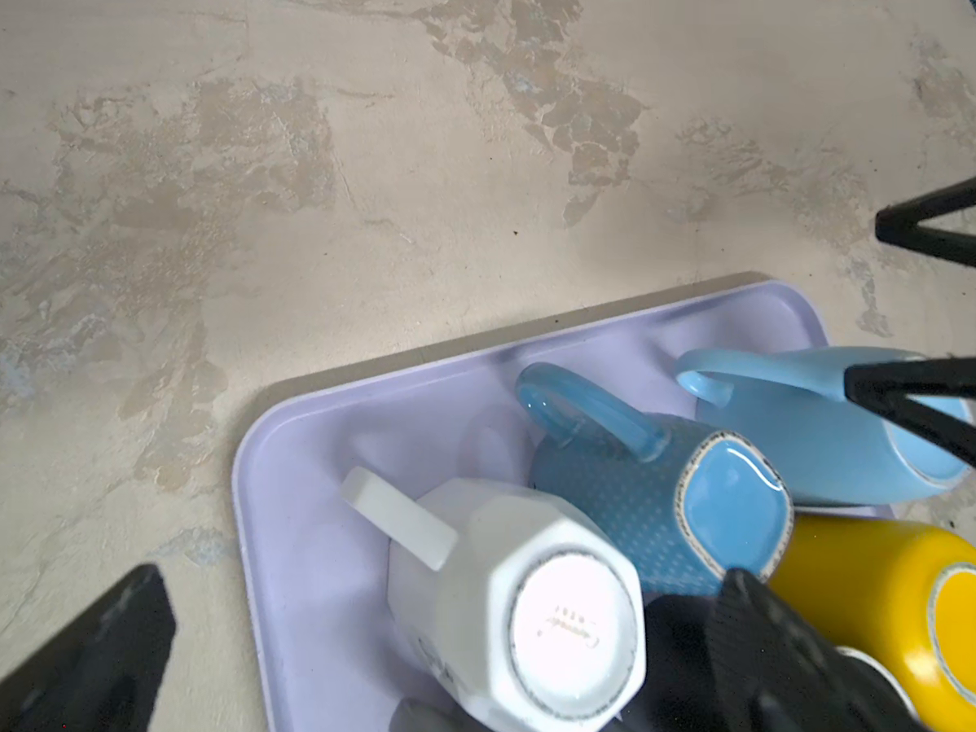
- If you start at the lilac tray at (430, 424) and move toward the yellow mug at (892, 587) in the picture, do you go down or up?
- down
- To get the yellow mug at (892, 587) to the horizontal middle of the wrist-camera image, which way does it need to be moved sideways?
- left
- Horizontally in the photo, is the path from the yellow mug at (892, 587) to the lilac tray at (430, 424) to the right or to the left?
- left
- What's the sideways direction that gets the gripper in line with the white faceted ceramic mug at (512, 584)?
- right
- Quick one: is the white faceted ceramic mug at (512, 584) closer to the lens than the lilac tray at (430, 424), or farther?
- closer
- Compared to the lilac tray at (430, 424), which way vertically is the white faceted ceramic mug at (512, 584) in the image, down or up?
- down
